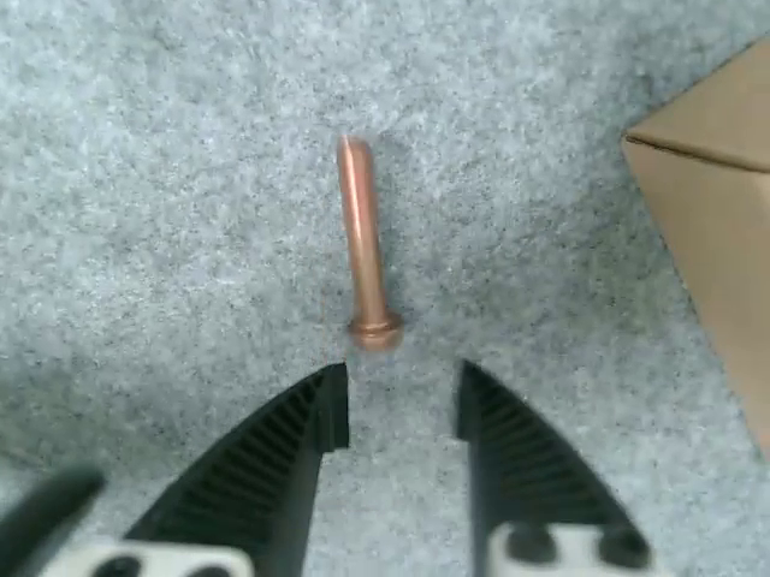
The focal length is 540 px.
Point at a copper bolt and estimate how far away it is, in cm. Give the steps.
Location: (363, 239)
Opposite edges: (362, 141), (377, 349)
Apparent size = √((377 − 362)² + (349 − 141)²) = 209 px
Actual size ≈ 7.2 cm
Distance from the camera = focal length × actual size / apparent size = 540 × 7.2 / 209 = 18.6 cm
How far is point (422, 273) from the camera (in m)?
0.195
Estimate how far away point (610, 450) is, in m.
0.240
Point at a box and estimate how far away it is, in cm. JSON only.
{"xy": [722, 218], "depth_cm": 15.1}
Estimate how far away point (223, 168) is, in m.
0.172
